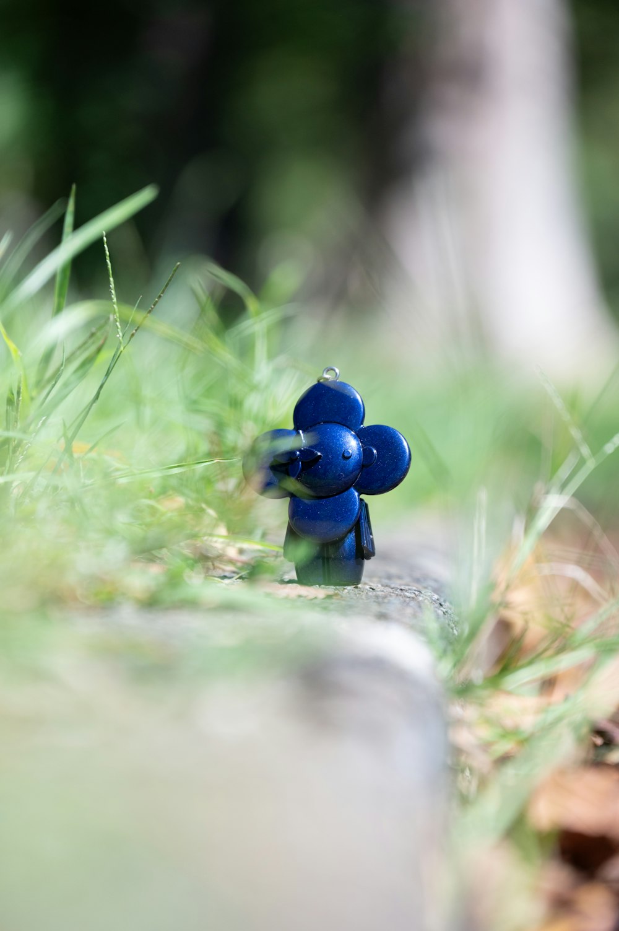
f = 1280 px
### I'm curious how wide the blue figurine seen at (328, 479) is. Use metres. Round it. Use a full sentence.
From the image, the width of the blue figurine seen at (328, 479) is estimated at 0.05 m.

